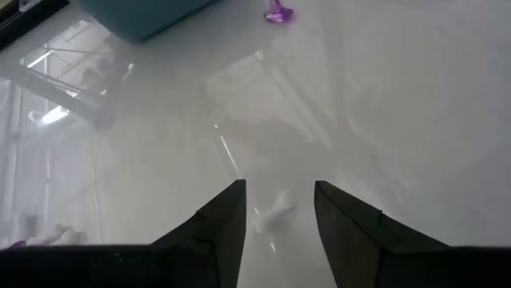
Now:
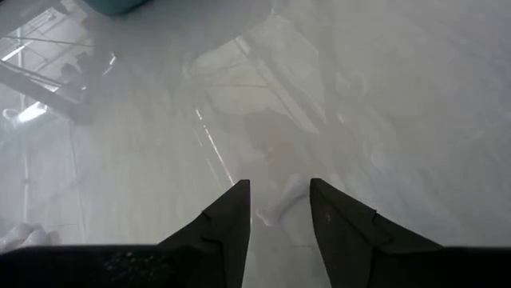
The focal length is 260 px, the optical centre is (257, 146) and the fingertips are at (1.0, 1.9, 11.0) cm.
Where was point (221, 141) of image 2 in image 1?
[232, 147]
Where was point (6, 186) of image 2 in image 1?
[32, 184]
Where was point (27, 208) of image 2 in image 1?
[48, 207]
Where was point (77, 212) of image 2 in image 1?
[94, 211]
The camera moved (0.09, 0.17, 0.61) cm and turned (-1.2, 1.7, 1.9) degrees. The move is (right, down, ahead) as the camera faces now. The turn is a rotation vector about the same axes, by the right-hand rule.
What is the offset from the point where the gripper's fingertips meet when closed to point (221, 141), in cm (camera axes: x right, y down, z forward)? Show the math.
Match in image 1: (232, 147)
Lens distortion: small
Corrected for the turn = (232, 147) rotated by (1.2, -1.7, -1.9) degrees = (224, 143)
Parallax in x = 224 − 221 = 3 px, too small to triangulate
Estimated depth ≈ 12.0 cm
Right of the camera = (x − centre x) × depth / focal length = (221 − 257) × 12.0 / 260 = -1.7 cm
Down from the camera = (y − centre y) × depth / focal length = (141 − 146) × 12.0 / 260 = -0.2 cm
From the fingertips = (right, down, depth) − fingertips = (-1.7, -0.2, 12.0) − (1.0, 1.9, 11.0) = (-2.7, -2.1, 1.0) cm
Would closing now pinch that exact spot? no
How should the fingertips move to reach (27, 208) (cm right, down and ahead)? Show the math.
Match in image 1: (48, 207)
Lens distortion: small
Corrected for the turn = (48, 207) rotated by (1.2, -1.7, -1.9) degrees = (38, 210)
Parallax in x = 38 − 27 = 11 px
Pixels from centre = 38 − 257 = -219 px
Depth = (focal length × move right − pixels from centre × move ahead) / parallax = (260 × 0.09 − (-219) × 0.61) / 11 = (23.4 − (-133.59)) / 11 = 156.99 / 11 = 14.3 cm
Right of the camera ≈ -12.9 cm
Down from the camera ≈ 3.5 cm
From the fingertips = (right, down, depth) − fingertips = (-12.9, 3.5, 14.3) − (1.0, 1.9, 11.0) = (-13.9, 1.6, 3.3) cm
Would closing now pinch that exact spot? no
